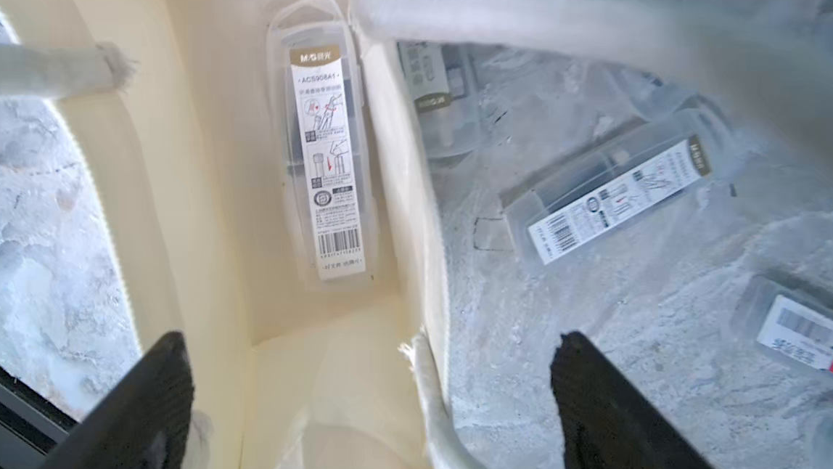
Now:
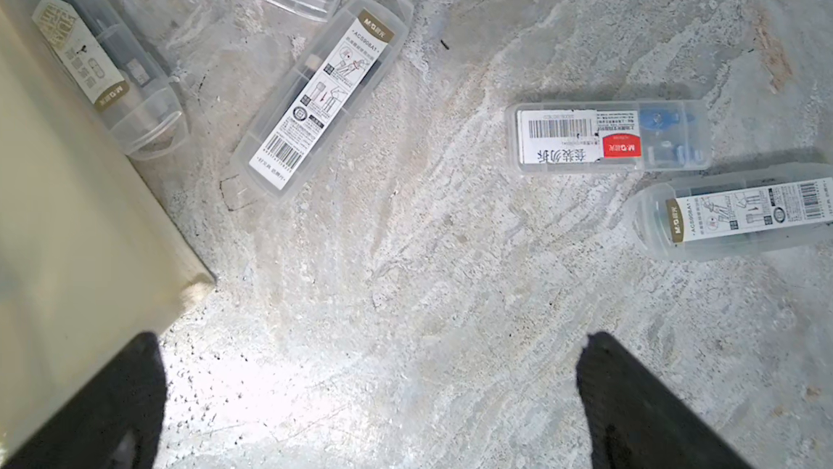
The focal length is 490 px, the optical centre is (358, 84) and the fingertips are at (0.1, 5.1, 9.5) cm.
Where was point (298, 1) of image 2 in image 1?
[627, 85]
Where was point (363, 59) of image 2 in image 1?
[671, 181]
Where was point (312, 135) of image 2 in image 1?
[594, 230]
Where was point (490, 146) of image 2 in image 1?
[723, 301]
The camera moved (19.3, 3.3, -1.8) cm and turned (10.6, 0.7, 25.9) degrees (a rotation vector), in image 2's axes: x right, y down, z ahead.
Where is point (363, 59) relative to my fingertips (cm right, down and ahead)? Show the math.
Match in image 1: (671, 181)
Lens distortion: small
Corrected for the turn = (671, 181) rotated by (-10.6, -0.7, -25.9) degrees = (702, 123)
Disparity in x = 702 - 363 = 339 px
Pixels from centre = 702 - 358 = 344 px
Depth = (focal length × move right - pixels from centre × move ahead) / disparity = (490 × 19.3 - 344 × (-1.8)) / 339 = (9457 - (-619.2)) / 339 = 10076.2 / 339 = 29.7 cm
Right of the camera = (x - centre x) × depth / focal length = (363 - 358) × 29.7 / 490 = 0.3 cm
Down from the camera = (y - centre y) × depth / focal length = (59 - 84) × 29.7 / 490 = -1.5 cm
From the fingertips = (right, down, depth) - fingertips = (0.3, -1.5, 29.7) - (0.1, 5.1, 9.5) = (0.2, -6.6, 20.2) cm
If I closed now, would that point be between the fingertips? no
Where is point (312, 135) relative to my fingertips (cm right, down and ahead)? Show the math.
Match in image 1: (594, 230)
Lens distortion: small
Corrected for the turn = (594, 230) rotated by (-10.6, -0.7, -25.9) degrees = (661, 204)
Disparity in x = 661 - 312 = 349 px
Pixels from centre = 661 - 358 = 303 px
Depth = (focal length × move right - pixels from centre × move ahead) / disparity = (490 × 19.3 - 303 × (-1.8)) / 349 = (9457 - (-545.4)) / 349 = 10002.4 / 349 = 28.7 cm
Right of the camera ≈ -2.7 cm
Down from the camera ≈ 2.8 cm
From the fingertips = (right, down, depth) - fingertips = (-2.7, 2.8, 28.7) - (0.1, 5.1, 9.5) = (-2.8, -2.3, 19.2) cm
If I closed now, would that point be between the fingertips? no
